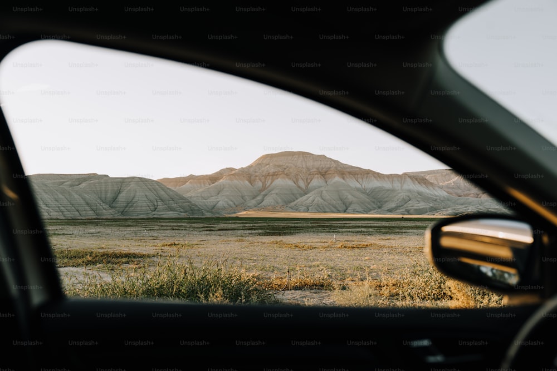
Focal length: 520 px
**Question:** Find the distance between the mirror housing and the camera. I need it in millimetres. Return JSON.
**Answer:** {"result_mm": 939}

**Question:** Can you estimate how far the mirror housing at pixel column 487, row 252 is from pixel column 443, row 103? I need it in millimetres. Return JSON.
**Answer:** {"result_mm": 279}

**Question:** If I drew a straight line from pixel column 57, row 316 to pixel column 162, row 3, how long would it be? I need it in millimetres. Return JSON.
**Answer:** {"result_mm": 653}

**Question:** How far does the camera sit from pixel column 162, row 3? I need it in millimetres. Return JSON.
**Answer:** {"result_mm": 951}

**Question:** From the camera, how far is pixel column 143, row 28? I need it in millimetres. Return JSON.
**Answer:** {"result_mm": 956}

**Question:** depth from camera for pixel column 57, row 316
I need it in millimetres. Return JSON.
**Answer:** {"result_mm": 1058}

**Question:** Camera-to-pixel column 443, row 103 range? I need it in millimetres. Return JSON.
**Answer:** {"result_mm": 925}

